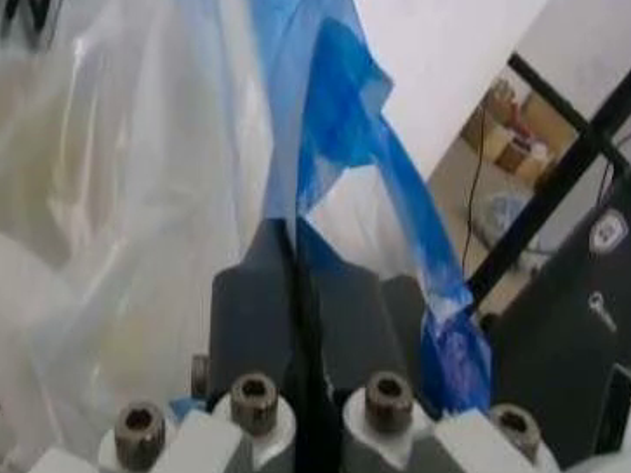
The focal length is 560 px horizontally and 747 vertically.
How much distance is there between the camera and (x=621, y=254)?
2.365 ft

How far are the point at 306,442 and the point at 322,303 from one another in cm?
2.1

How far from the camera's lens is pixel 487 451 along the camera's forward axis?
76 mm

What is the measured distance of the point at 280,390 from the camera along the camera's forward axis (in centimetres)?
9.4

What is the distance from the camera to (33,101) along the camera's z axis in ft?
1.112

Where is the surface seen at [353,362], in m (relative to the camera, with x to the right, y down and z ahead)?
(0.006, 0.016, 0.099)

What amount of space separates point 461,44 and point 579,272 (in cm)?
28.1

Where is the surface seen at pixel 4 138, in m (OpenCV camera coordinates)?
(-0.197, -0.047, 0.336)

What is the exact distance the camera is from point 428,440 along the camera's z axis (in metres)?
0.079

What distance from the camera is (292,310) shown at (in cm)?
11.4

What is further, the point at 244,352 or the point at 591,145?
the point at 591,145

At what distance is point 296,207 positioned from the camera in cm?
13.9

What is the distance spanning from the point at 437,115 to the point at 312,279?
1.905 feet

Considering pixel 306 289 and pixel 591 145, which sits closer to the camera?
pixel 306 289

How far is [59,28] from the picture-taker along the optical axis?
0.332m

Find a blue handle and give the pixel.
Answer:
(353, 145)

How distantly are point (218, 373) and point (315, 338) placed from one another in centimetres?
1.9
